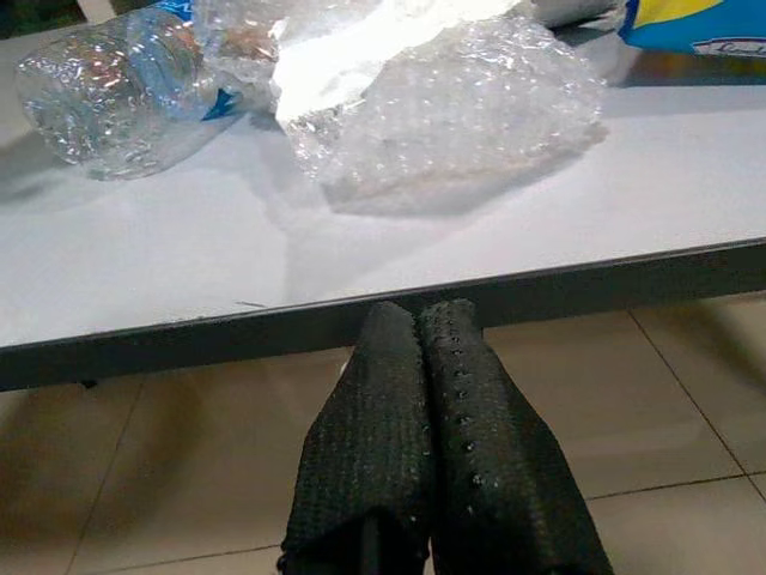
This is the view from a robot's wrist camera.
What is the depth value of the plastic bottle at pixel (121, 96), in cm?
It's roughly 20.1 centimeters from the lens.

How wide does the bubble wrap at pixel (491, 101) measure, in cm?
I'd put it at 4.9 centimeters.

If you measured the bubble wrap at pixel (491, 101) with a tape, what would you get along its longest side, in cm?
Approximately 10.7 centimeters.

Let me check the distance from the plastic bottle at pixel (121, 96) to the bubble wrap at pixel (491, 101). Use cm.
Straight line: 15.2 centimeters.

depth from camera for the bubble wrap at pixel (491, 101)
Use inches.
The bubble wrap at pixel (491, 101) sits about 6.0 inches away.

